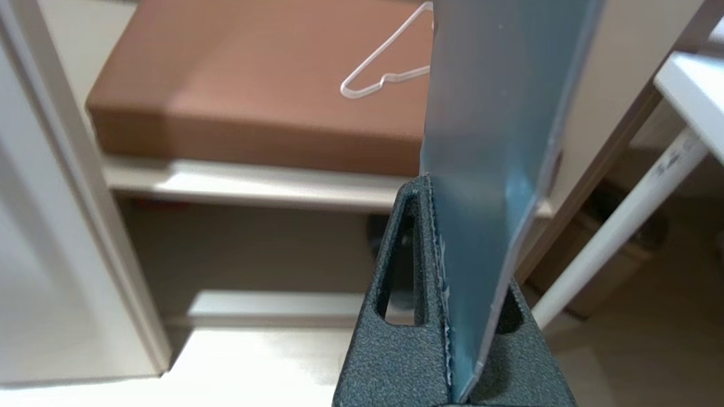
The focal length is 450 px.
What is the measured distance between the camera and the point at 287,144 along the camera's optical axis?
65.0 centimetres

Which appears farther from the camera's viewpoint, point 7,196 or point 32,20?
point 7,196

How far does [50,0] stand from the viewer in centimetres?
89.4

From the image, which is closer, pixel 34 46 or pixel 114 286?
pixel 34 46

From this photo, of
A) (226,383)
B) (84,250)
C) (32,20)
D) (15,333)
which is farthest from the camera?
(226,383)

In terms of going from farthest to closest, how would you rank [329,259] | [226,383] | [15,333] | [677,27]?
[329,259] → [226,383] → [15,333] → [677,27]

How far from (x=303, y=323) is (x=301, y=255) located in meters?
0.153

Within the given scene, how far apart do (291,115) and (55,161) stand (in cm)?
28.0

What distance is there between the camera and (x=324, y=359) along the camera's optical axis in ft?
3.042

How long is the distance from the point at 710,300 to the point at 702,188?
452 mm

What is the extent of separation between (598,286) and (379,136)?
68.5 centimetres

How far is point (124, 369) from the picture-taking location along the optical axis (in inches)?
32.46

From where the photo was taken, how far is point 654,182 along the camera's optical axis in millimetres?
549

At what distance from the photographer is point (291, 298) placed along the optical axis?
952mm

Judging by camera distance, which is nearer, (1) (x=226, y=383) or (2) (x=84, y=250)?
(2) (x=84, y=250)

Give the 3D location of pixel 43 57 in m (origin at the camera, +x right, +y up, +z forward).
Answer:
(-0.277, 0.127, 0.411)

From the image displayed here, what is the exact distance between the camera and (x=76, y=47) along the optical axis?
0.820 meters

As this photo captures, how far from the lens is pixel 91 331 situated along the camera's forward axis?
0.714 meters

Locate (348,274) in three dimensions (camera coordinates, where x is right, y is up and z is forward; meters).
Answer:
(-0.029, -0.159, 1.005)

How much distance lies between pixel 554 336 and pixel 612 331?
6.60 inches

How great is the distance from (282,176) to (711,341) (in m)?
1.195

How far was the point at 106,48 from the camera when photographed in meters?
0.834

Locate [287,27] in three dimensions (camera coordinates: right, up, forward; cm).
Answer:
(-12.6, 30.0, 78.0)
